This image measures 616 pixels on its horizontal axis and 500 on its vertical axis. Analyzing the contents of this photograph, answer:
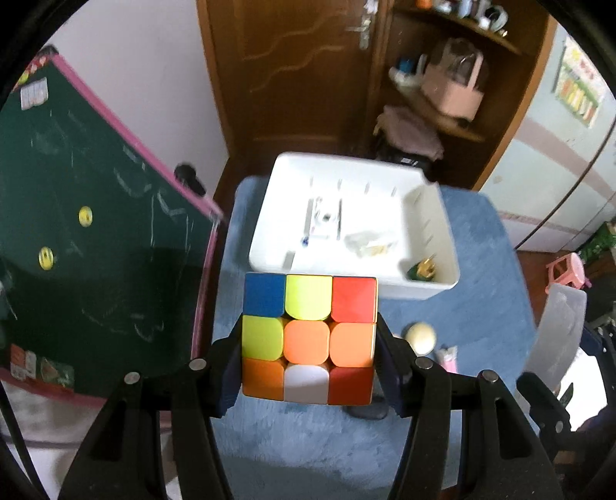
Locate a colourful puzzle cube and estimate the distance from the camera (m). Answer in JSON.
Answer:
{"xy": [309, 339], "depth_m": 0.090}

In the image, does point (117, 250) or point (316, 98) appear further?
point (316, 98)

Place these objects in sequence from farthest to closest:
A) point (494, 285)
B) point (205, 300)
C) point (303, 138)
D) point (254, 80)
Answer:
1. point (303, 138)
2. point (254, 80)
3. point (205, 300)
4. point (494, 285)

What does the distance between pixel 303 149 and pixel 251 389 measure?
151.2 cm

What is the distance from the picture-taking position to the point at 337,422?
0.283 metres

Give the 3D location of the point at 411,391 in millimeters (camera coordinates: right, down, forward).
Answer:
(35, 46, 67)

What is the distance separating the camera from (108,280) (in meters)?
0.293

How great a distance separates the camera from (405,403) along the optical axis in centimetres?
6.3

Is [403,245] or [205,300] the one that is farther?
[205,300]

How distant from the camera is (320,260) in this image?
0.408 metres

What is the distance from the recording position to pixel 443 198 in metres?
0.492

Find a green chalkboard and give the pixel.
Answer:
[85, 262]

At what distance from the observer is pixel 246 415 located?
0.934 ft

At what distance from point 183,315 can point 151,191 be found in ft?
0.900

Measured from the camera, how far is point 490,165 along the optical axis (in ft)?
2.134

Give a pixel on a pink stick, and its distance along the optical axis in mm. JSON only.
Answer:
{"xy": [447, 356], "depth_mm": 308}

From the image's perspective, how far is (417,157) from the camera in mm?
961

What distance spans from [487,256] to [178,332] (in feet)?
2.271

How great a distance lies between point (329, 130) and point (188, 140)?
811 millimetres

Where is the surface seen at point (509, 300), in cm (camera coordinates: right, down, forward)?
(42.8, 9.4, 36.6)

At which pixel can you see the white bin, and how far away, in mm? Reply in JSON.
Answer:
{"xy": [431, 235], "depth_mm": 401}

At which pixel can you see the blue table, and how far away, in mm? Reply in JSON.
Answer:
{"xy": [481, 246], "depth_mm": 429}
